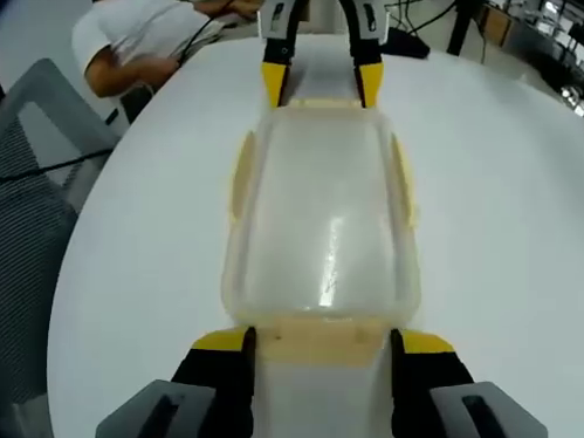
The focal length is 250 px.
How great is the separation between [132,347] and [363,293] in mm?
151

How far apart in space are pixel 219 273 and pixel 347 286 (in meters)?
0.07

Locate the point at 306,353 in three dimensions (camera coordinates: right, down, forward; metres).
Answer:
(0.006, 0.066, 0.110)

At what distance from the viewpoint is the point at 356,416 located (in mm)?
96

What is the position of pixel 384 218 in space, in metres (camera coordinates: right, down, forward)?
(0.056, 0.000, 0.144)

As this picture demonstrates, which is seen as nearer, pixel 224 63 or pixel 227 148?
pixel 227 148

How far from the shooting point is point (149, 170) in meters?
0.20

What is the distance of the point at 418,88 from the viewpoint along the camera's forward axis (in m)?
0.23

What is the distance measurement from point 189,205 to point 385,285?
0.465ft

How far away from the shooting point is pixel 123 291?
0.14 meters

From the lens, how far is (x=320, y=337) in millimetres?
110

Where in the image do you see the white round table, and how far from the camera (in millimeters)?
(521, 206), 142 millimeters

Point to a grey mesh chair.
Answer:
(16, 206)

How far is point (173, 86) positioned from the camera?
0.28m

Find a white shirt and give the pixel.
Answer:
[134, 38]

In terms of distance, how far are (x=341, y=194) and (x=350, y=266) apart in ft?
0.15

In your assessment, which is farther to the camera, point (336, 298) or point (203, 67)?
point (203, 67)

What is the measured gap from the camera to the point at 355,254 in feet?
0.44

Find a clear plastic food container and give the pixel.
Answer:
[323, 218]

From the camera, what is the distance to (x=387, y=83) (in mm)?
232

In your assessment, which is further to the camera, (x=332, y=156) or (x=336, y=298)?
(x=332, y=156)
